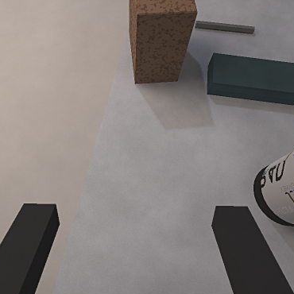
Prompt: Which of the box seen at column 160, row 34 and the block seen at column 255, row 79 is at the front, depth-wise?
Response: the box

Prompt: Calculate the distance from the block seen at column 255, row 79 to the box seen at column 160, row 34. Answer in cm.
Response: approx. 11.4 centimeters

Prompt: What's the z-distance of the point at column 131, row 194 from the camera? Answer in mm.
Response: approx. 230 millimeters

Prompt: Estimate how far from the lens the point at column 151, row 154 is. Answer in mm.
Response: approx. 246 millimeters

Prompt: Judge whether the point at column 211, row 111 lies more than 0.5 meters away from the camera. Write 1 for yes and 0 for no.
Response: 0

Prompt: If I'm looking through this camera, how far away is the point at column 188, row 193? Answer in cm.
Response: approx. 23.4 centimeters

